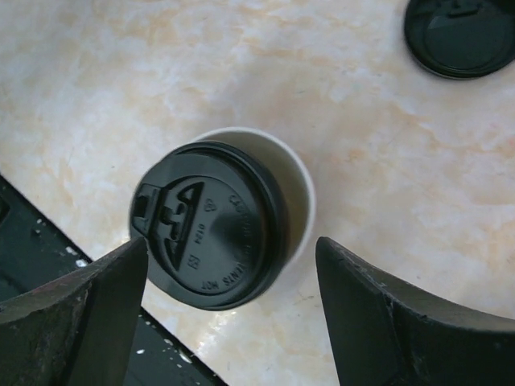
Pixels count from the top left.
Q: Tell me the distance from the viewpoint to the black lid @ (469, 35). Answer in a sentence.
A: The distance between the lens and the black lid @ (469, 35) is 10.5 inches.
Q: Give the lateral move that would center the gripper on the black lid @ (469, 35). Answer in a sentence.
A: With respect to the gripper tips, the lateral displacement of the black lid @ (469, 35) is 7.2 inches right.
